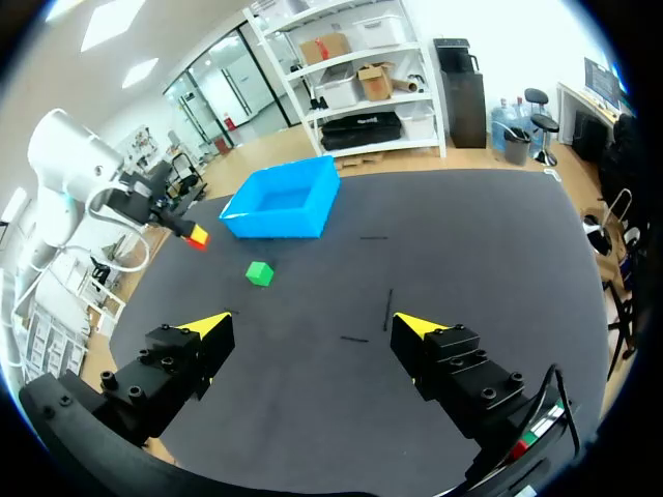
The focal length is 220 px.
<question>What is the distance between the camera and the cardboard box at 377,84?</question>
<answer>1206 mm</answer>
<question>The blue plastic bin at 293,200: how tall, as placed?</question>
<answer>74 mm</answer>
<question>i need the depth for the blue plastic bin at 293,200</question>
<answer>503 mm</answer>
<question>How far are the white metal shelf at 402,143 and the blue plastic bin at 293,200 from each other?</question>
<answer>1494 mm</answer>
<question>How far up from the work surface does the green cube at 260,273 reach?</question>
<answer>29 mm</answer>
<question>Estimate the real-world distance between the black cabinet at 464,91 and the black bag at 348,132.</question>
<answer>1085 mm</answer>
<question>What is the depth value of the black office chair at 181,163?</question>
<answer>3503 mm</answer>
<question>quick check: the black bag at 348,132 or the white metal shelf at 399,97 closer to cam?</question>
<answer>The white metal shelf</answer>
